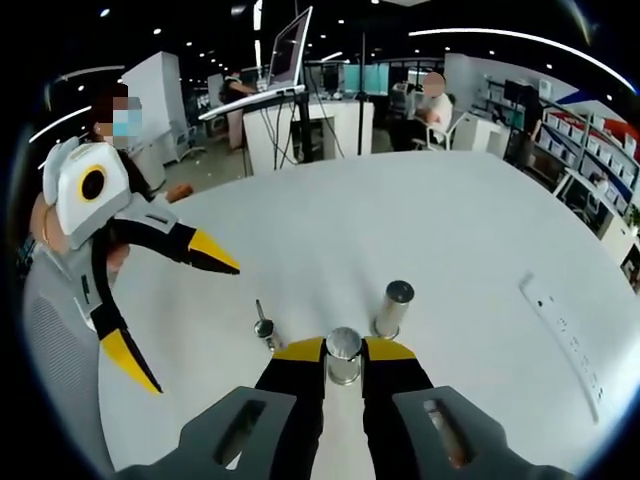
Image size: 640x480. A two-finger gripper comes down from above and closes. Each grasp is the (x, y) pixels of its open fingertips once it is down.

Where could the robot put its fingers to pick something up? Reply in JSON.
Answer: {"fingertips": [[257, 358], [296, 331]]}

